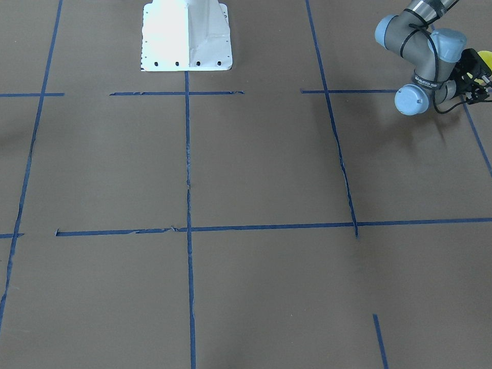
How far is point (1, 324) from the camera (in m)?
0.735
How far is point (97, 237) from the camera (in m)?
0.816
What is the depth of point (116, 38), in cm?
106.9
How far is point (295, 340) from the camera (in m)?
0.749
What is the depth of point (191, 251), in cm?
81.3
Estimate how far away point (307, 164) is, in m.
0.923
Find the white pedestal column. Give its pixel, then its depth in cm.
(179, 36), 99.5 cm
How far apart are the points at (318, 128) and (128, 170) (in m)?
0.520
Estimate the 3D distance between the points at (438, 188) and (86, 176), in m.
0.898
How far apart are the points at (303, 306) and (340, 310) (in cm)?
8.0
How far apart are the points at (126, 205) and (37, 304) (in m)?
0.282
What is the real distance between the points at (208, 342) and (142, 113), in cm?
59.9
